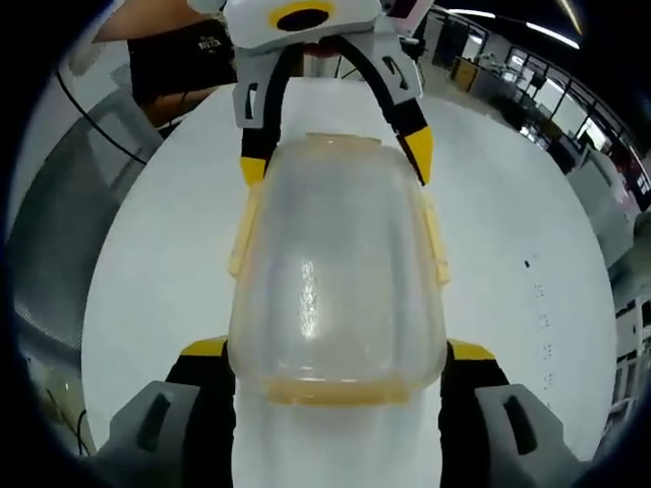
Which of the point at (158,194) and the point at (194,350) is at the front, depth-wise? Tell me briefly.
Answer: Should be the point at (194,350).
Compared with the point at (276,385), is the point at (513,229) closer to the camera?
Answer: no
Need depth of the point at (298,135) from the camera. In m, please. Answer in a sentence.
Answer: It's roughly 0.278m from the lens.
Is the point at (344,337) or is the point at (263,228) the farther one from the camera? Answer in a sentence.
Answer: That's the point at (263,228).
